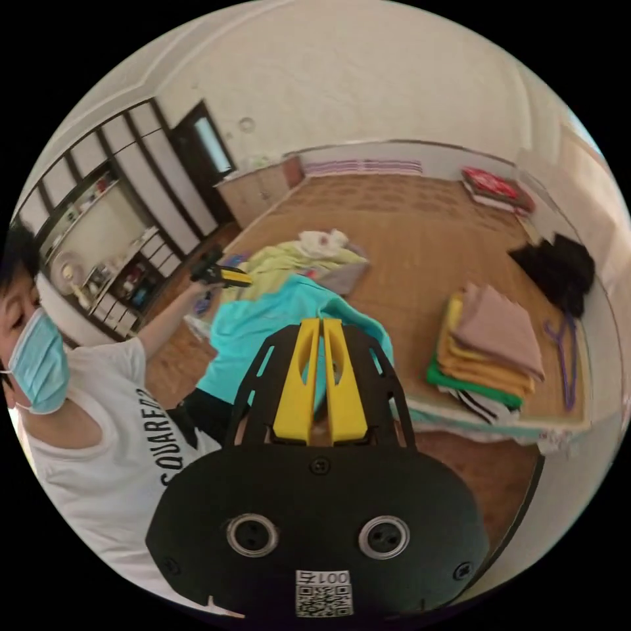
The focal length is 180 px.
**Question:** Say the depth of the point at 247,354.
**Answer:** About 2.2 ft from the camera.

**Question:** Give me the depth of the point at 475,307.
**Answer:** Depth: 1.4 ft.

**Question:** Based on this photo, what's the distance between the point at 287,414 and the point at 186,383?
**Answer:** It's about 6.4 ft.

**Question:** In this photo, does the point at 300,155 lie less than 3 ft from the point the shot was taken from? Write 1 for yes and 0 for no.
**Answer:** 0

**Question:** Give me the depth of the point at 219,180.
**Answer:** 8.2 ft from the camera.

**Question:** From the camera, how far is the point at 384,168?
**Answer:** Roughly 5.2 ft from the viewpoint.

